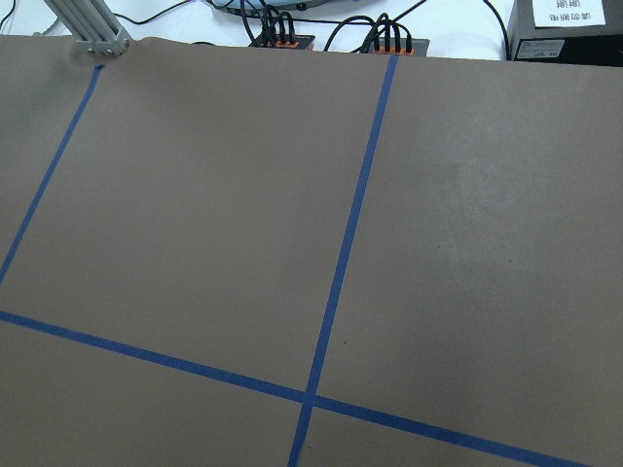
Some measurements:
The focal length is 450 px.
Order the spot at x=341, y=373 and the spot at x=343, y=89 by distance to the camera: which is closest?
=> The spot at x=341, y=373
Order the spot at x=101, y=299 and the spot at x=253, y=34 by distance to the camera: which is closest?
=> The spot at x=101, y=299
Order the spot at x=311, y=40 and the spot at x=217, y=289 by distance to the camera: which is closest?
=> The spot at x=217, y=289
